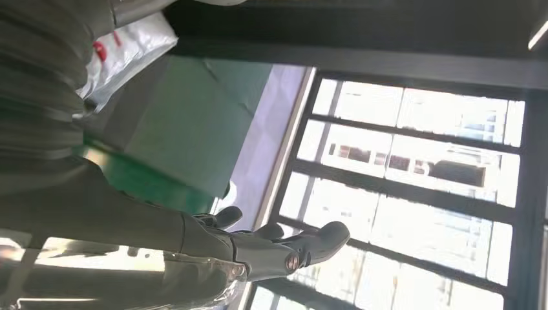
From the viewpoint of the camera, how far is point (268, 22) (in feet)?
0.886

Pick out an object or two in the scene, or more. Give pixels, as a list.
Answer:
- package (125,48)

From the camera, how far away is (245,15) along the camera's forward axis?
0.280 metres

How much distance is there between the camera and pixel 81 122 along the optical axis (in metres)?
0.297
